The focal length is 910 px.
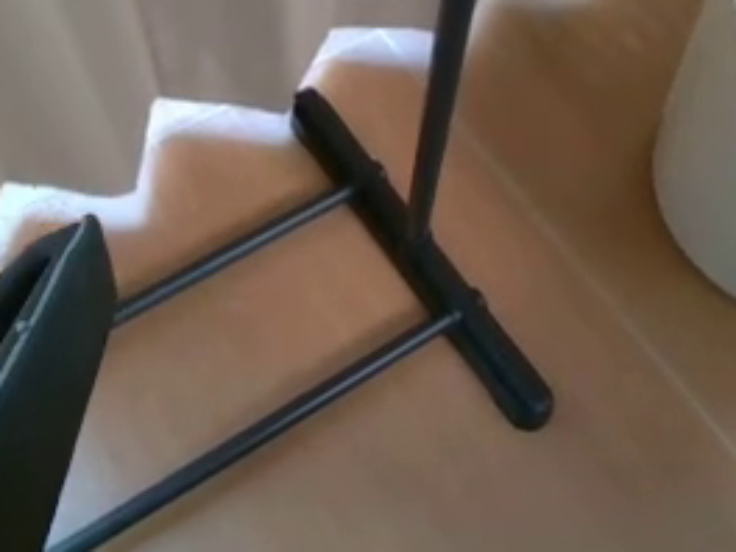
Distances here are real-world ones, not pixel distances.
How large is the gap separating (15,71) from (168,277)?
254 millimetres

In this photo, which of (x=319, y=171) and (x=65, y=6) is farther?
(x=319, y=171)

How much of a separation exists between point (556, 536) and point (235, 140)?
532mm

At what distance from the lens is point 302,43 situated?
0.947 m

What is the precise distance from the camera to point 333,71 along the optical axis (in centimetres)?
105.1

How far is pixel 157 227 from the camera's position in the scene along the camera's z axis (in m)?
0.948

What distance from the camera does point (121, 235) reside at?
0.934 metres

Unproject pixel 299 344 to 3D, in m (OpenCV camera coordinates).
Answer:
(-0.066, 0.068, 0.897)

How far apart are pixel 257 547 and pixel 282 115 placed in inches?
18.55

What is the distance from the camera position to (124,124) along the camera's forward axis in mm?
865

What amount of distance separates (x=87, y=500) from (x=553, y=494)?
424mm

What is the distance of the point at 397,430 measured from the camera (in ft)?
2.822

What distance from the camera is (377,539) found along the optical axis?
0.812 meters

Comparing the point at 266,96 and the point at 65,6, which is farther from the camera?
the point at 266,96

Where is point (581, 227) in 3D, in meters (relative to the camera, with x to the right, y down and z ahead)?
(0.230, -0.052, 0.973)

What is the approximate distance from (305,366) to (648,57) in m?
0.572

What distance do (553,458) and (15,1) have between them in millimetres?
603

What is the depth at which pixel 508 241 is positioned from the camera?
0.960 m

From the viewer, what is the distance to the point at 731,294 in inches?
36.24

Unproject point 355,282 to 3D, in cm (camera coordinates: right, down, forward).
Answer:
(-1.2, 0.8, 93.2)
